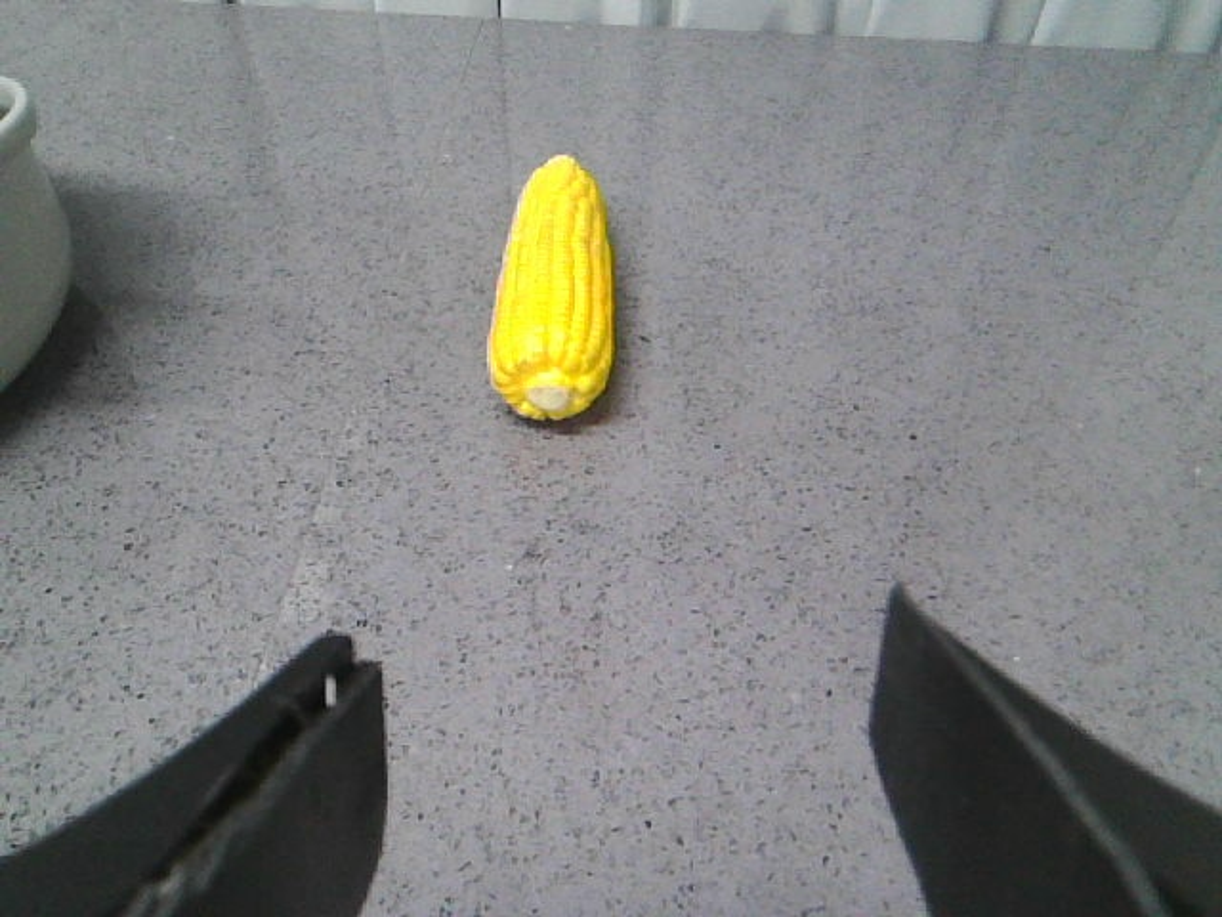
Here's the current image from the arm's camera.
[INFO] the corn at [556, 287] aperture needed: 5.1 cm
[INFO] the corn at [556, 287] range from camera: 39.0 cm
